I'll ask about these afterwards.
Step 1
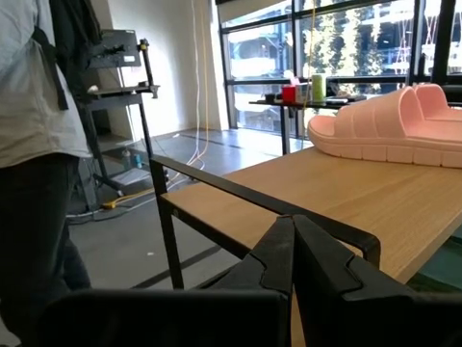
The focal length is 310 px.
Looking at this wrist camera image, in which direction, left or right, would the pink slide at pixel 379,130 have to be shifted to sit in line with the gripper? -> left
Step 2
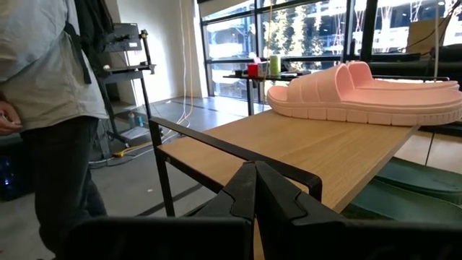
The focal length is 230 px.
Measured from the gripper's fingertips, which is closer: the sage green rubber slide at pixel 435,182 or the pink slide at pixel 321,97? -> the pink slide
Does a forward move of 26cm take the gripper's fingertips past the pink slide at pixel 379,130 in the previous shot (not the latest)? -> yes
